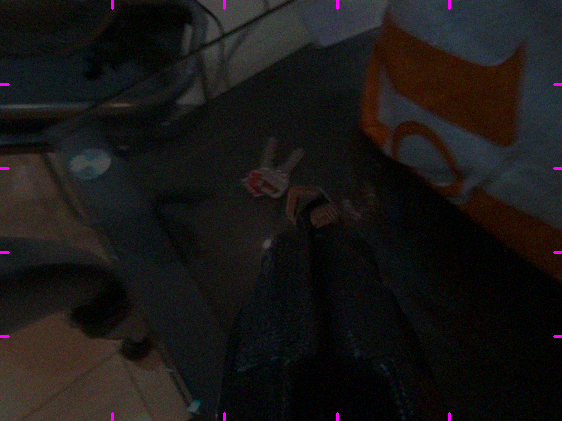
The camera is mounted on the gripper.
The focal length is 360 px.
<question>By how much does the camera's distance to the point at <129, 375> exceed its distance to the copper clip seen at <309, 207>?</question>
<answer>About 21.2 inches.</answer>
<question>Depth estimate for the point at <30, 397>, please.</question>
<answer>Roughly 25.1 inches.</answer>
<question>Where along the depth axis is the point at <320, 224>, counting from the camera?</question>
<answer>The camera is 3.9 inches from the point at <320, 224>.</answer>
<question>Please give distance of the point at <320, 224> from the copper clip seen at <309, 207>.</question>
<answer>I get 0.3 inches.</answer>
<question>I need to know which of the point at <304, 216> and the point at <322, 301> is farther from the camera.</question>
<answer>The point at <304, 216>, by depth.</answer>
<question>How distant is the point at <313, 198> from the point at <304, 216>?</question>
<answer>Roughly 0.4 inches in a straight line.</answer>
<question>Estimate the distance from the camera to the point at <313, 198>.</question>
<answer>Depth: 4.3 inches.</answer>
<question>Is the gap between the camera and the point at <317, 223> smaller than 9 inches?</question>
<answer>yes</answer>
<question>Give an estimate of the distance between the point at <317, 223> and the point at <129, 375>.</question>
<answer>Just about 27.0 inches.</answer>
